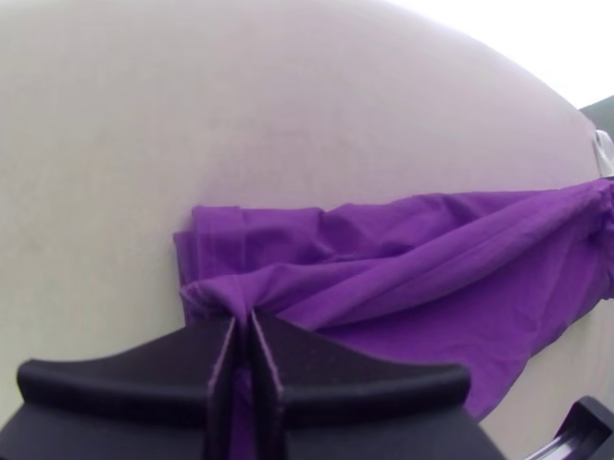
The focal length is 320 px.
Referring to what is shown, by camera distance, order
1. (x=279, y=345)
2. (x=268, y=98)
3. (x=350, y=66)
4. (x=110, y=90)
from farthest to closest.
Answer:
1. (x=350, y=66)
2. (x=268, y=98)
3. (x=110, y=90)
4. (x=279, y=345)

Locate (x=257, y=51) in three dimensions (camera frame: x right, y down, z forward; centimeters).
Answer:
(-2.5, -10.6, 16.7)

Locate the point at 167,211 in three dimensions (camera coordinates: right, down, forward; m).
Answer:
(-0.064, -0.009, 0.138)

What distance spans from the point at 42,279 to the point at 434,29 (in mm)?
357

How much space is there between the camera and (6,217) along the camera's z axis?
0.104 meters

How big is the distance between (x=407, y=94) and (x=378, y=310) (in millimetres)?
150

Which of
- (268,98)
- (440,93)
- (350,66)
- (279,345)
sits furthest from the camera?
(440,93)

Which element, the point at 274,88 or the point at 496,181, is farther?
the point at 496,181

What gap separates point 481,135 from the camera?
0.241 meters

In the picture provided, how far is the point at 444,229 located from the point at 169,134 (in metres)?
0.166

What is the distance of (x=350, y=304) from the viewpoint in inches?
5.65

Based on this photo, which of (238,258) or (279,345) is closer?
(279,345)

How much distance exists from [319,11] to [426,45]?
103 millimetres

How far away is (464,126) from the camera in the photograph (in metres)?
0.232

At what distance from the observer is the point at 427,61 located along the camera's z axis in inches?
8.97

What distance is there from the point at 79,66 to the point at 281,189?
134 millimetres

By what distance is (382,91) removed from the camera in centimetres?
20.0

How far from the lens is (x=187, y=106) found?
14.7 centimetres

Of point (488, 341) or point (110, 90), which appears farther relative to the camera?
point (488, 341)

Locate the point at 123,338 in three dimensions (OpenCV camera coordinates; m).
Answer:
(-0.082, 0.050, 0.122)

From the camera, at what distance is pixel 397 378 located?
1.72 inches

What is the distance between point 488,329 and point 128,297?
0.756ft

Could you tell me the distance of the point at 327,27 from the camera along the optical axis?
0.626 ft
